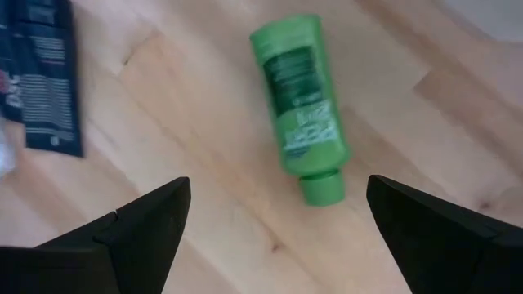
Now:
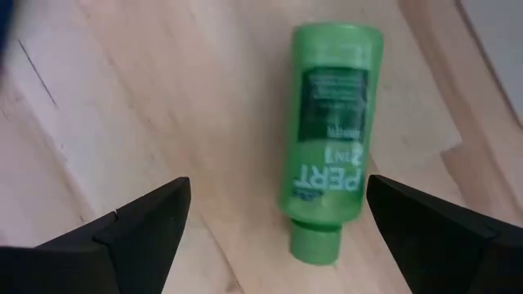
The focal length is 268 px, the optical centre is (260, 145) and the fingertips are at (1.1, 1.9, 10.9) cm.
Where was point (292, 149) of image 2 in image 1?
[276, 124]
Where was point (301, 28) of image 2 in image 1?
[253, 34]
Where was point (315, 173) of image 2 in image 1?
[296, 135]
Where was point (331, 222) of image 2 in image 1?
[328, 168]
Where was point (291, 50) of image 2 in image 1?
[253, 52]
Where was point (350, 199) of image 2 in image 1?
[334, 145]
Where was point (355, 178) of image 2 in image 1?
[329, 128]
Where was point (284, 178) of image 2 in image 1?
[280, 147]
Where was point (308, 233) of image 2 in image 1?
[313, 183]
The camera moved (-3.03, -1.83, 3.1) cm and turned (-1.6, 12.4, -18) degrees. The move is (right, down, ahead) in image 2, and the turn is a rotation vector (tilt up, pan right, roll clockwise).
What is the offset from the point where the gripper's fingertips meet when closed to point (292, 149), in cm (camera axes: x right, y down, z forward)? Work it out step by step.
In image 1: (276, 124)
Lens distortion: small
Corrected for the turn = (276, 124) rotated by (1.6, -12.4, 18) degrees = (226, 113)
Disparity in x = 226 − 292 = -66 px
Pixels from centre = 226 − 260 = -34 px
Depth = (focal length × move right − pixels from centre × move ahead) ÷ disparity = (268 × (-3.03) − (-34) × 3.1) ÷ (-66) = (-812.04 − (-105.4)) ÷ (-66) = -706.64 ÷ (-66) = 10.7 cm
Right of the camera = (x − centre x) × depth ÷ focal length = (292 − 260) × 10.7 ÷ 268 = 1.3 cm
Down from the camera = (y − centre y) × depth ÷ focal length = (149 − 145) × 10.7 ÷ 268 = 0.2 cm
Offset = (right, down, depth) − fingertips = (1.3, 0.2, 10.7) − (1.1, 1.9, 10.9) = (0.2, -1.7, -0.2) cm
Between the fingers? maybe
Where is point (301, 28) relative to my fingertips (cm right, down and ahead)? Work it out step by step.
In image 1: (253, 34)
Lens distortion: small
Corrected for the turn = (253, 34) rotated by (1.6, -12.4, 18) degrees = (232, 18)
Disparity in x = 232 − 301 = -69 px
Pixels from centre = 232 − 260 = -28 px
Depth = (focal length × move right − pixels from centre × move ahead) ÷ disparity = (268 × (-3.03) − (-28) × 3.1) ÷ (-69) = (-812.04 − (-86.8)) ÷ (-69) = -725.24 ÷ (-69) = 10.5 cm
Right of the camera = (x − centre x) × depth ÷ focal length = (301 − 260) × 10.5 ÷ 268 = 1.6 cm
Down from the camera = (y − centre y) × depth ÷ focal length = (28 − 145) × 10.5 ÷ 268 = -4.6 cm
Offset = (right, down, depth) − fingertips = (1.6, -4.6, 10.5) − (1.1, 1.9, 10.9) = (0.5, -6.5, -0.4) cm
Between the fingers? no
